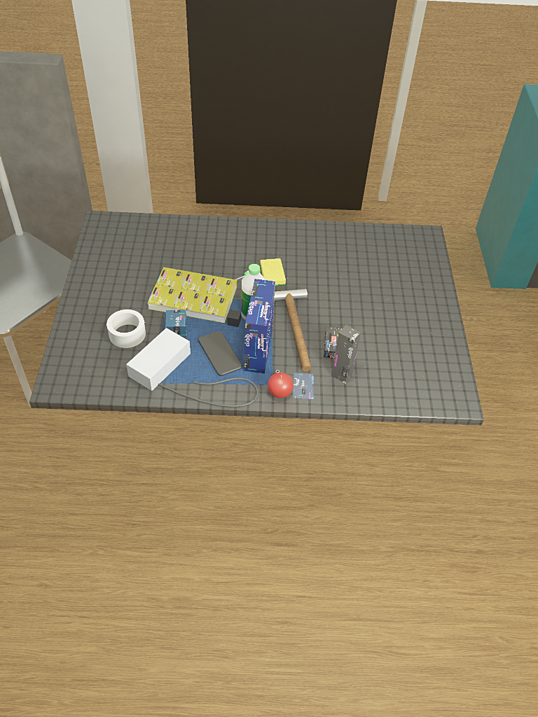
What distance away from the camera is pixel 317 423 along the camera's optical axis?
9.448ft

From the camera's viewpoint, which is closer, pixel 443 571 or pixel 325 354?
pixel 325 354

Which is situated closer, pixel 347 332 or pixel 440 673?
pixel 347 332

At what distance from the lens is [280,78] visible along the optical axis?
10.582ft

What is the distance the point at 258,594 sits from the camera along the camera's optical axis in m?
2.41

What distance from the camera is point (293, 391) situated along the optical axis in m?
1.86

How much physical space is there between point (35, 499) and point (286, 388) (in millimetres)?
1303

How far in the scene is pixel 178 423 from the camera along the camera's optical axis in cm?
285.4

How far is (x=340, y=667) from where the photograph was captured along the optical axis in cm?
226.5

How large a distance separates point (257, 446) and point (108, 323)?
41.56 inches

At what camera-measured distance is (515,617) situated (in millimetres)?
2393

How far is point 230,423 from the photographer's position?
2866 millimetres

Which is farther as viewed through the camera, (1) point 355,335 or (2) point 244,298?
(2) point 244,298

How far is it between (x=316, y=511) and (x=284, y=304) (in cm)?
93.0

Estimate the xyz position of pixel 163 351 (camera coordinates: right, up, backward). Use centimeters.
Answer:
(-28.2, 2.0, -186.5)

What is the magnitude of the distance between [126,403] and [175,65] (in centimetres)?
361.7

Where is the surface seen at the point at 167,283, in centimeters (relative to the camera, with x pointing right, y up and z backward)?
(-30.0, 22.4, -207.1)
